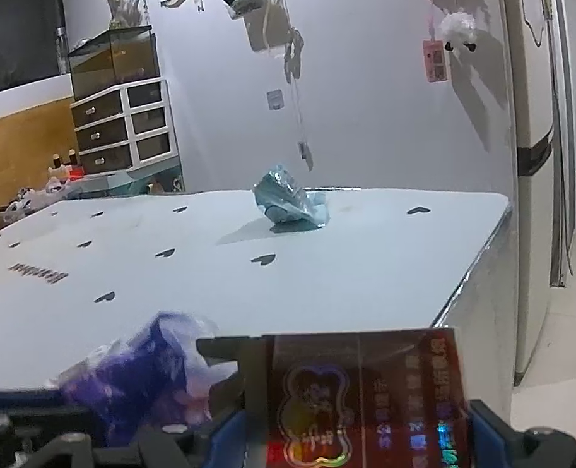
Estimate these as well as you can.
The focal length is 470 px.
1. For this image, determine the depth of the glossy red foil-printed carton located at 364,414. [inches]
4.4in or so.
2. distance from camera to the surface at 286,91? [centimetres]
That's 133.1cm.
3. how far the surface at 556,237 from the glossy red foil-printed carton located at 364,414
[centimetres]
Roughly 185.9cm.
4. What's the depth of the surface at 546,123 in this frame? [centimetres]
The depth is 119.0cm.
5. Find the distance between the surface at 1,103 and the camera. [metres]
The camera is 1.615m from the surface at 1,103.
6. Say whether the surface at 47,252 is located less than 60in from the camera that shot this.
yes
